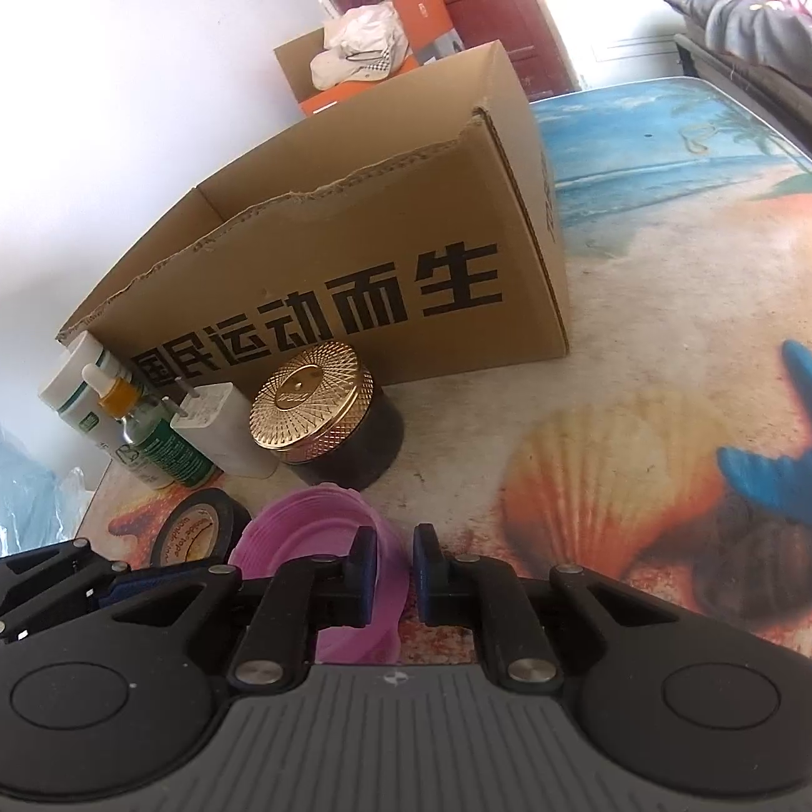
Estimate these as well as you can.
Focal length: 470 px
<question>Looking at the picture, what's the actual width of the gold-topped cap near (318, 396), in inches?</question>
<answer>2.0in.</answer>
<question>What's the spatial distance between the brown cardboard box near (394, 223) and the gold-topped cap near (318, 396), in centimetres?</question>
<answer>7.1cm.</answer>
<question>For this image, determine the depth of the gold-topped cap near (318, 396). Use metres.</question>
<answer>0.180m.</answer>
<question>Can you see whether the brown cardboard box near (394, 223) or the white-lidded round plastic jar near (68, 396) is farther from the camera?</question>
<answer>The white-lidded round plastic jar.</answer>
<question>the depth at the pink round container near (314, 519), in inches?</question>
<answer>6.5in.</answer>
